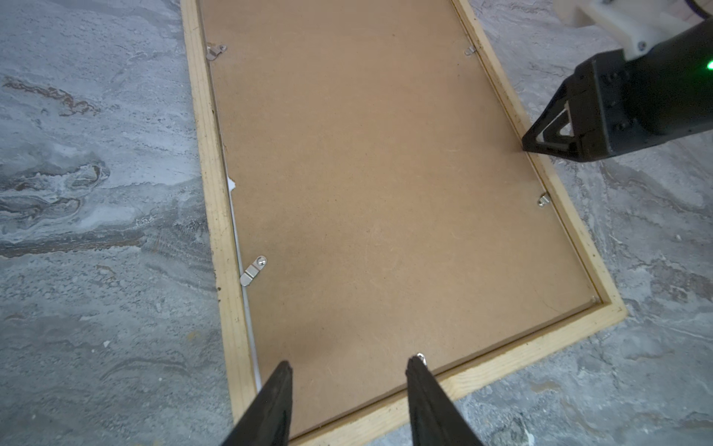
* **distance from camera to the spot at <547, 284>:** 232 mm
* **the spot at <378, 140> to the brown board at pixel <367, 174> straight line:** 40 mm
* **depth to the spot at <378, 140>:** 249 mm
